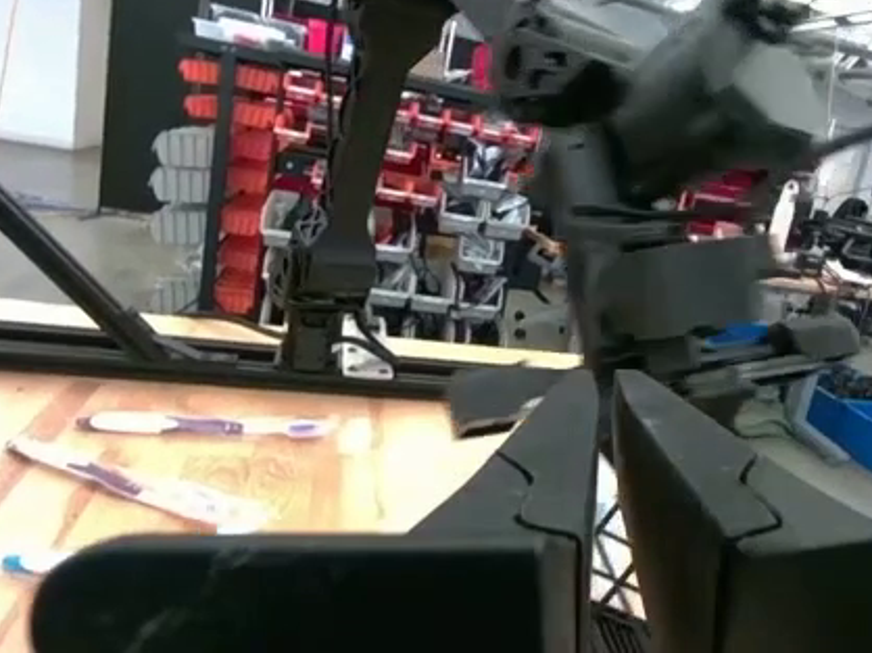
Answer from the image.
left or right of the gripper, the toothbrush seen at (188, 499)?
I'd say left.
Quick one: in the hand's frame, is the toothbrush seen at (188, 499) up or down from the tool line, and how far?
Move the gripper 0.243 metres down.
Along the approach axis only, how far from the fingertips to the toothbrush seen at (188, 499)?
Roughly 0.276 metres.
